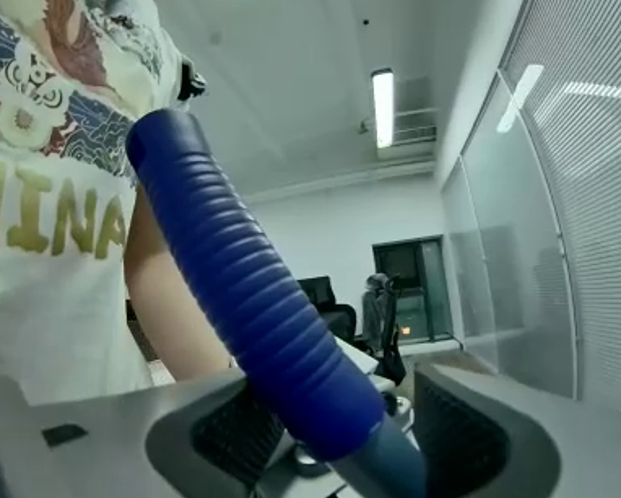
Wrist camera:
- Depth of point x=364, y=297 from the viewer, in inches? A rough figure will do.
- about 109 inches
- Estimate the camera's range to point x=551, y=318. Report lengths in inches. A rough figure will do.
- about 42 inches
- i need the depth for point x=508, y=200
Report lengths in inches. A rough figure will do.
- about 59 inches
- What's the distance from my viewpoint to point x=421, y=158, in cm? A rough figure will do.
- about 356 centimeters
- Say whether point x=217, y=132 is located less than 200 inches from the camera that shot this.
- yes
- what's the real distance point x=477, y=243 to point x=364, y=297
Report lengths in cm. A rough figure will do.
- about 141 centimeters
